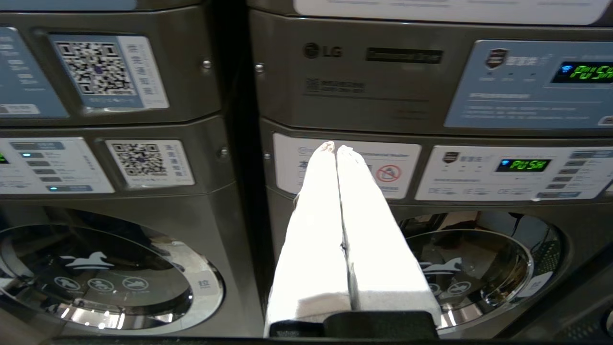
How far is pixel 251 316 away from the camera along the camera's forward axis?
84.6 cm

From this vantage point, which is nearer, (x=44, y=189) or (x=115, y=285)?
(x=44, y=189)

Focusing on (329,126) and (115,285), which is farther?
(115,285)

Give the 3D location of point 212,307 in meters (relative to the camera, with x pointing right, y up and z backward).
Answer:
(-0.234, -0.327, -0.771)

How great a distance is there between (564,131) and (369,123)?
0.238 m

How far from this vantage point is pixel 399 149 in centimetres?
40.4

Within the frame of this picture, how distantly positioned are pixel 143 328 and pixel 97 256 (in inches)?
10.50

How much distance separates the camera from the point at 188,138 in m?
0.413

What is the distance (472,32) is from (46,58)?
1.411 ft

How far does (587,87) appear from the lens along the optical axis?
0.339 metres

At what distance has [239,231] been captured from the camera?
0.586m

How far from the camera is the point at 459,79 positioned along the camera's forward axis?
333mm

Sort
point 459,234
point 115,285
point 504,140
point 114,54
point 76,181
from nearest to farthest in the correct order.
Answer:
1. point 114,54
2. point 504,140
3. point 76,181
4. point 459,234
5. point 115,285

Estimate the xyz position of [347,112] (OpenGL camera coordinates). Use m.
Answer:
(0.046, 0.073, -0.368)

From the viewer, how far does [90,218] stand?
54.7 centimetres

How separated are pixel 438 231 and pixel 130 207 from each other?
1.693ft

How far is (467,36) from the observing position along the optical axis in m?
0.302

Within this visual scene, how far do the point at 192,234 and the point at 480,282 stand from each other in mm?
617

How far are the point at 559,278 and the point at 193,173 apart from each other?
782 mm

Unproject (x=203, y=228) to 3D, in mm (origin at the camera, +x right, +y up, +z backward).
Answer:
(-183, -94, -551)

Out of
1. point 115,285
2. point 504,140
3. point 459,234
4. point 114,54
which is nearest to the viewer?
point 114,54

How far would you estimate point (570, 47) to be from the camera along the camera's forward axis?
308 millimetres

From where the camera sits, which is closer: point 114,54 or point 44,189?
point 114,54
